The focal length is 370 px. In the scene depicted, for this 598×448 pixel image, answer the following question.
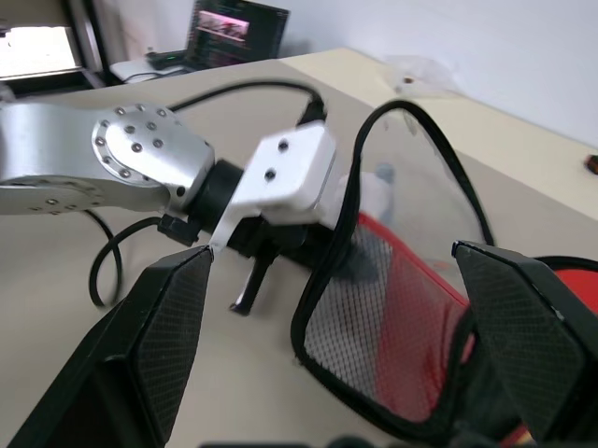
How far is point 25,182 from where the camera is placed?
18.2 centimetres

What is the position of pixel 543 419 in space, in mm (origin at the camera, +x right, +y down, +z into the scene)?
(47, 37, 69)

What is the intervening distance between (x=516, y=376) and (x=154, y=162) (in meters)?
0.19

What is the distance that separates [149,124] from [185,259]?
5.98 inches

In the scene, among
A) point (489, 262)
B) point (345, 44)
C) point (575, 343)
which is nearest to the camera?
point (575, 343)

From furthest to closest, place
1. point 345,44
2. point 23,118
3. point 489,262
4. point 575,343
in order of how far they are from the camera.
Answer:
point 345,44 → point 23,118 → point 489,262 → point 575,343

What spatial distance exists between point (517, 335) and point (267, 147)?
0.492 feet

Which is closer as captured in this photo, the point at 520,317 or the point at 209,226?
the point at 520,317

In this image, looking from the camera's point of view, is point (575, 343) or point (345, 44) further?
point (345, 44)

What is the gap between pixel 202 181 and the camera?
0.22 metres

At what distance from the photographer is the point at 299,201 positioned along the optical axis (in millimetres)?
169

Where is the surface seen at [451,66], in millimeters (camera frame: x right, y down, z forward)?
(308, -308, 715)

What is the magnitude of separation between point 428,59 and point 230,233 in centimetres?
70.7

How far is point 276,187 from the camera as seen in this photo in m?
0.18

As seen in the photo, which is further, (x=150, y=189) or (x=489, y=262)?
(x=150, y=189)

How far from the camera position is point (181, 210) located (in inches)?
8.76

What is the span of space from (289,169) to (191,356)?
10.8 cm

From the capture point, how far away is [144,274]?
0.262 ft

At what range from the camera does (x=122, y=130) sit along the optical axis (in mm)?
201

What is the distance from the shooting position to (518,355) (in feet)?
0.25

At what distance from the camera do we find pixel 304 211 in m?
0.17

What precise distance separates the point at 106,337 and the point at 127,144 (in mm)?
162

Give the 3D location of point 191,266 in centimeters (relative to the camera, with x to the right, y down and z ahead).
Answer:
(-2.5, 1.0, 8.8)
